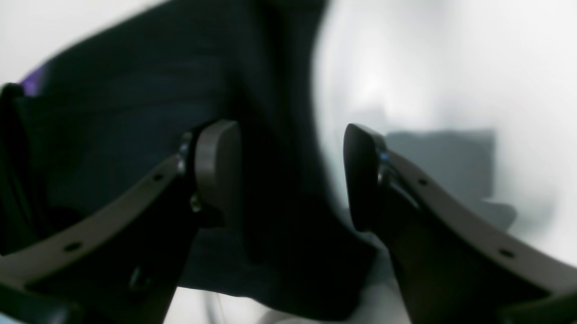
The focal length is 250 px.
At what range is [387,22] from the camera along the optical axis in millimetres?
109

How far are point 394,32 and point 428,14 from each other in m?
0.01

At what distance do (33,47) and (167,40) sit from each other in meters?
0.16

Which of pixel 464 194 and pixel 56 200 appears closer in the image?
pixel 464 194

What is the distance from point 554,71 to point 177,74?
0.556ft

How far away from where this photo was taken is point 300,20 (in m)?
0.11

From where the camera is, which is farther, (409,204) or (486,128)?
(486,128)

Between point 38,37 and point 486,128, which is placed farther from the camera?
point 38,37

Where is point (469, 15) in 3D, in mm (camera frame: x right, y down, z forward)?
(73, -60, 99)

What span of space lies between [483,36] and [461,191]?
6.7 cm

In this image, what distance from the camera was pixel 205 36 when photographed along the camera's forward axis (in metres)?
0.12

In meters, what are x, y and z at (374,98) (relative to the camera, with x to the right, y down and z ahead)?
(0.041, -0.031, 0.119)

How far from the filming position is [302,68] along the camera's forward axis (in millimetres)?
114

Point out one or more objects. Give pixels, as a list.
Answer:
- shirt (135, 103)

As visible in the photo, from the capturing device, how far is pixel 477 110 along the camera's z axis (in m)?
0.11

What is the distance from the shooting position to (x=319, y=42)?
0.12 metres

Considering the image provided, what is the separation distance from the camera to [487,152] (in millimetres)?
109

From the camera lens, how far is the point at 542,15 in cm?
9.1
